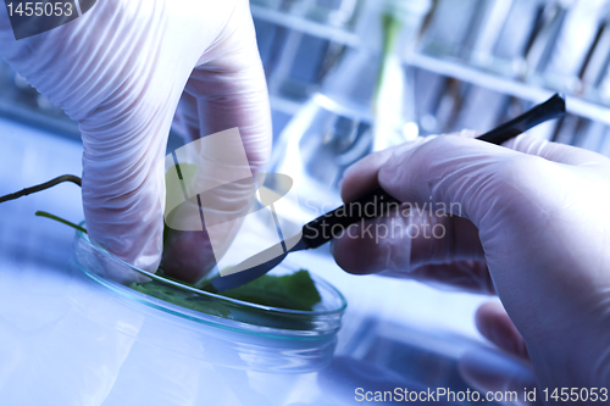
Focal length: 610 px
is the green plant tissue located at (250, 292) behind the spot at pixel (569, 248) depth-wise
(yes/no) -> yes
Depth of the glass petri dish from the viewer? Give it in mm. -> I'd say 200 millimetres.
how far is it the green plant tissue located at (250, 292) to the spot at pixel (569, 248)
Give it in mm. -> I'd say 114 millimetres.
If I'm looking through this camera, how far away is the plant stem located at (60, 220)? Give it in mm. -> The depth is 228 millimetres.
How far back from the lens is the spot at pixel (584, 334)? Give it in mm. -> Close to 182 millimetres.
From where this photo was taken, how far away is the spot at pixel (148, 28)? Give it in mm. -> Around 199 millimetres.
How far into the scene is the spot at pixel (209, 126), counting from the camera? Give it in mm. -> Around 253 millimetres.
